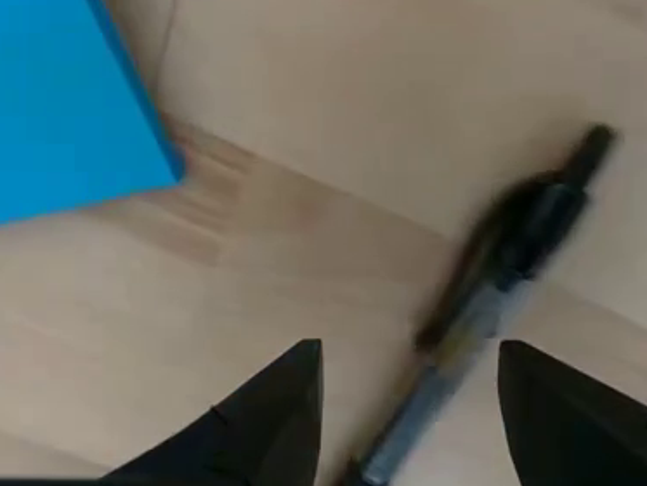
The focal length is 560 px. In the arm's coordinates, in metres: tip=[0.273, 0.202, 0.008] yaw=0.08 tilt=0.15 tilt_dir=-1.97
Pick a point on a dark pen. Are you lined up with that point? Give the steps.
Dark pen: at (493, 288)
Where the gripper would land: (407, 325)
Offset right in the picture ≈ 0.015 m
Offset up in the picture ≈ 0.014 m
Picture right, in the arm's axes = (cos(yaw), sin(yaw)) = (cos(0.08), sin(0.08)) = (0.997, 0.080)
Picture up, in the arm's axes = (-sin(yaw), cos(yaw)) = (-0.080, 0.997)
Move = offset right × picture right + offset up × picture up = 0.015 × (0.997, 0.080) + 0.014 × (-0.080, 0.997) = (0.014, 0.015) m
Target = tip + move = (0.273, 0.202) + (0.014, 0.015) = (0.287, 0.217) m
Length of the move = √(0.014² + 0.015²) = 0.021 m
Lined up (within 0.02 m)? 0.021 ≥ 0.02, so no
